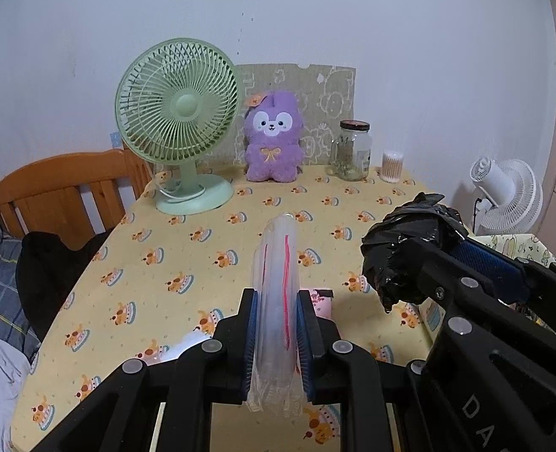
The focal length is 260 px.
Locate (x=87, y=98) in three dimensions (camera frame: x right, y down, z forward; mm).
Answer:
(-543, -371, 529)

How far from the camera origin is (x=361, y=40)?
528 mm

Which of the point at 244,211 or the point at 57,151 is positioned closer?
the point at 244,211

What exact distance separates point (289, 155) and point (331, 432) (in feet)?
1.746

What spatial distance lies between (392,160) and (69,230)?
1053 mm

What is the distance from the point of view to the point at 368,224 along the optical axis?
44.4 cm

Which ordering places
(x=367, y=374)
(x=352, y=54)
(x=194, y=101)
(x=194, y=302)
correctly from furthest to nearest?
(x=352, y=54), (x=194, y=101), (x=194, y=302), (x=367, y=374)

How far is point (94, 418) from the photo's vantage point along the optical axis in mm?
40

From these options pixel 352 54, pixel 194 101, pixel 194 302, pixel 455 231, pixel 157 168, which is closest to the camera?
pixel 455 231

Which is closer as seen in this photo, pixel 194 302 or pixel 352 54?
pixel 194 302

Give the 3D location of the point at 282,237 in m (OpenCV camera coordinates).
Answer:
(0.002, 0.006, 0.135)

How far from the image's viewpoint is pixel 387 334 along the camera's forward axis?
0.252 meters

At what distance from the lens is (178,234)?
42.5cm

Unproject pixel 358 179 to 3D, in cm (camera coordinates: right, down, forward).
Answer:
(19.8, -11.5, 61.5)

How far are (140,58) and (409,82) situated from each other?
66.8 cm

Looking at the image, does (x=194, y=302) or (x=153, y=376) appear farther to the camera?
(x=194, y=302)

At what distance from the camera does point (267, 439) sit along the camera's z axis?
0.534 ft

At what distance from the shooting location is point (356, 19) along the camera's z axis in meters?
0.494

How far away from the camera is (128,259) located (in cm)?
36.6

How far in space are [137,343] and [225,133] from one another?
0.370 metres

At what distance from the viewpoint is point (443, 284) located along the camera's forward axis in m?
0.078

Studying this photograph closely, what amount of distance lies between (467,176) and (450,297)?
94.7cm
